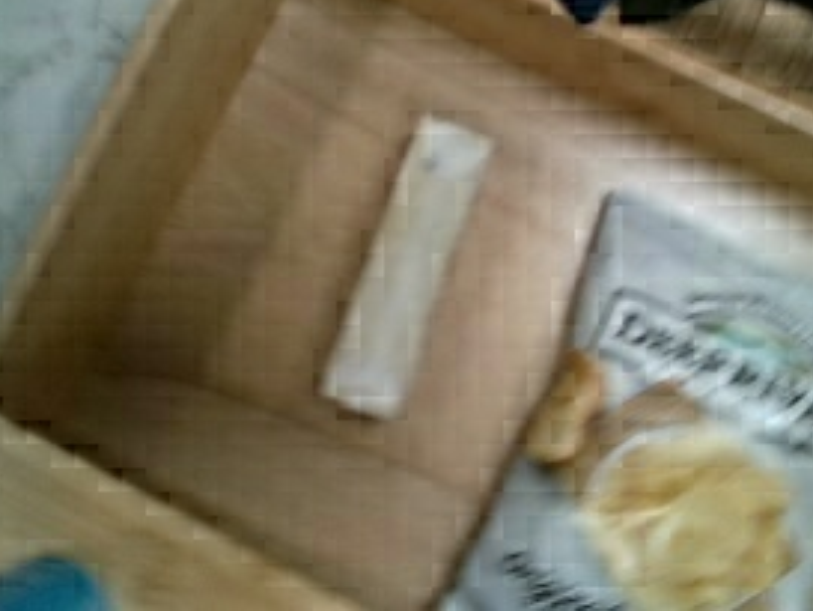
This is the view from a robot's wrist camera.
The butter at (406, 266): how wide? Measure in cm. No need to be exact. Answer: About 3 cm across.
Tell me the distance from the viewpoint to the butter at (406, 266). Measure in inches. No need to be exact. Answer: Approximately 14 in.
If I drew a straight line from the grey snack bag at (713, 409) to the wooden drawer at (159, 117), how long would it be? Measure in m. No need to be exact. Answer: I get 0.23 m.
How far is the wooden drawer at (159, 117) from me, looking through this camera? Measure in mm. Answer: 342 mm.
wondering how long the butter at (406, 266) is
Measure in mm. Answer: Around 118 mm long.
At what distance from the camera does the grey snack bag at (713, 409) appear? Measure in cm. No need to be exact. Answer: It's about 33 cm away.
